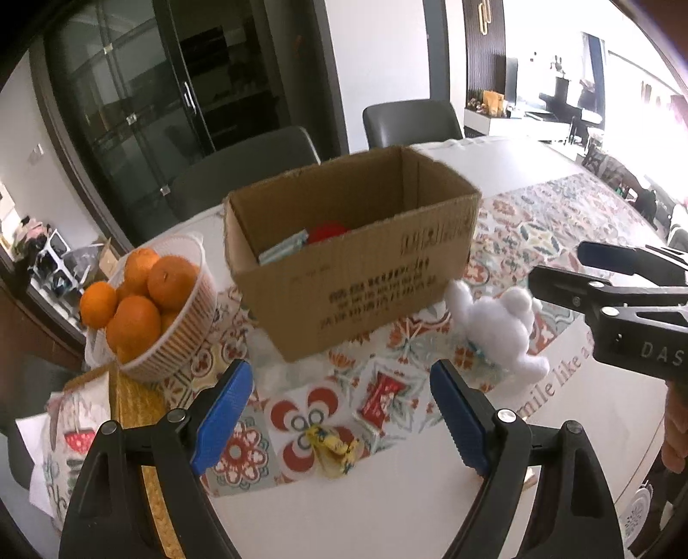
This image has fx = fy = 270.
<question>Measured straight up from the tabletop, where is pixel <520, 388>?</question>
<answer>It's 0 mm up.</answer>
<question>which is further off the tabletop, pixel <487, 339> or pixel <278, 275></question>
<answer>It's pixel <278, 275>.</answer>
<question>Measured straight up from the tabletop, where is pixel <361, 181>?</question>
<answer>It's 113 mm up.</answer>
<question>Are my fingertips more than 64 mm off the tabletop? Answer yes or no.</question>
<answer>Yes.</answer>
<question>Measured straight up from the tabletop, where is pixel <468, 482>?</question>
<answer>Its height is 0 mm.</answer>
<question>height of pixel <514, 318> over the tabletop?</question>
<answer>It's 55 mm up.</answer>
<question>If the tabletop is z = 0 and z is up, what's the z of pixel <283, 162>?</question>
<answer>It's 38 mm up.</answer>
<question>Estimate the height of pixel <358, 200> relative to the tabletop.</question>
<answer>Its height is 86 mm.</answer>
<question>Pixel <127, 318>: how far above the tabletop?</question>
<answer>Its height is 114 mm.</answer>
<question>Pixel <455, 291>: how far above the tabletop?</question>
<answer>It's 47 mm up.</answer>
